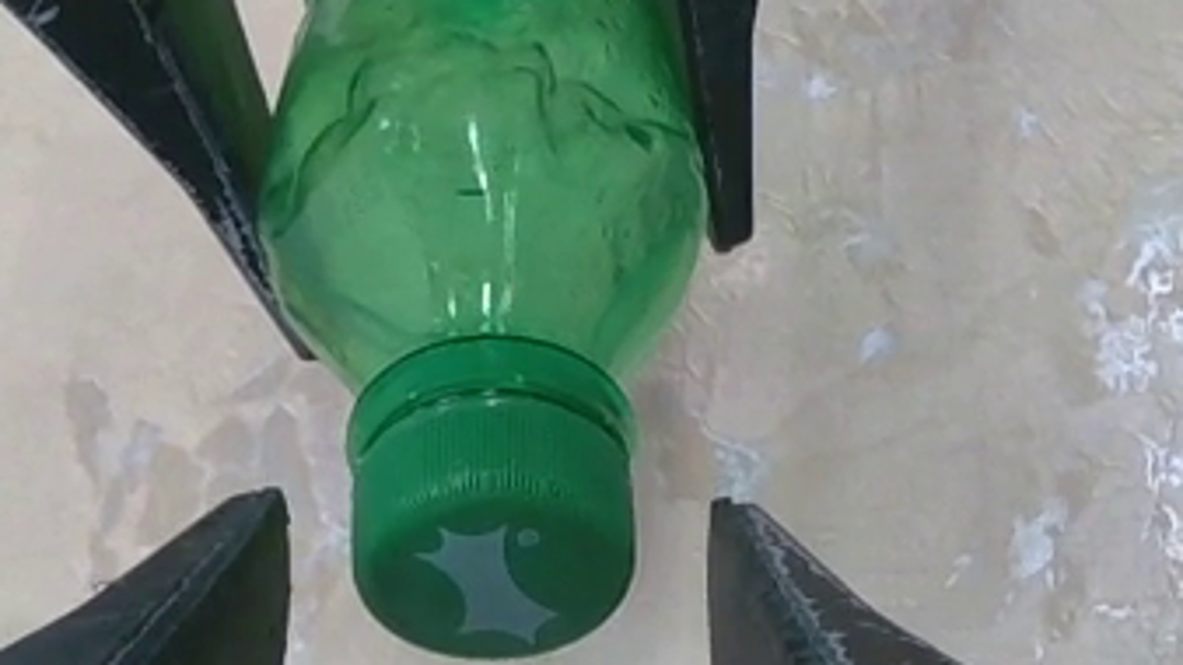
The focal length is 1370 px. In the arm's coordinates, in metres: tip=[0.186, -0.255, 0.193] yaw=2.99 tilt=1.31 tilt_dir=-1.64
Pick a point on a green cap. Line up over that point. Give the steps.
Green cap: at (495, 561)
Spot straight below the gripper: (493, 540)
Error right in the picture ≈ 0.004 m
Error up in the picture ≈ -0.005 m
Picture right, in the arm's axes = (cos(yaw), sin(yaw)) = (cos(2.99), sin(2.99)) = (-0.989, 0.151)
Picture up, in the arm's axes = (-sin(yaw), cos(yaw)) = (-0.151, -0.989)
Move = error right × picture right + error up × picture up = 0.004 × (-0.989, 0.151) + (-0.005) × (-0.151, -0.989) = (-0.003, 0.006) m
Target = tip + move = (0.186, -0.255) + (-0.003, 0.006) = (0.183, -0.249) m
Distance to move = √((-0.003)² + 0.006²) = 0.007 m
Lined up before moving (within 0.02 m)? 0.007 < 0.02, so yes
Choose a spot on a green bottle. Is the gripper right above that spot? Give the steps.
Green bottle: at (481, 134)
Spot straight below the gripper: (493, 540)
Error right in the picture ≈ 0.001 m
Error up in the picture ≈ 0.047 m
Picture right, in the arm's axes = (cos(yaw), sin(yaw)) = (cos(2.99), sin(2.99)) = (-0.989, 0.151)
Picture up, in the arm's axes = (-sin(yaw), cos(yaw)) = (-0.151, -0.989)
Move = error right × picture right + error up × picture up = 0.001 × (-0.989, 0.151) + 0.047 × (-0.151, -0.989) = (-0.008, -0.046) m
Target = tip + move = (0.186, -0.255) + (-0.008, -0.046) = (0.178, -0.301) m
Distance to move = √((-0.008)² + (-0.046)²) = 0.047 m
Lined up (within 0.02 m)? 0.047 ≥ 0.02, so no
